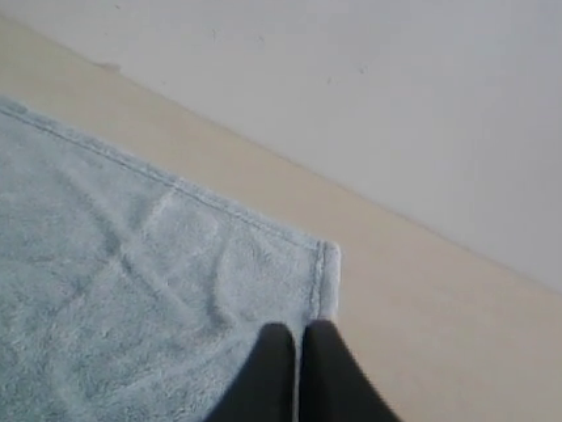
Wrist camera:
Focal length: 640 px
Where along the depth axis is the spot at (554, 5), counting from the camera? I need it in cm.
57.3 centimetres
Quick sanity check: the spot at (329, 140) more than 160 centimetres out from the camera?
no
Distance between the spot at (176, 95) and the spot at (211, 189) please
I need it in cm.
16.6 centimetres
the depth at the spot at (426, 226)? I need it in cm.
70.7 centimetres
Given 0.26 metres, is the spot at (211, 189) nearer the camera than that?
no
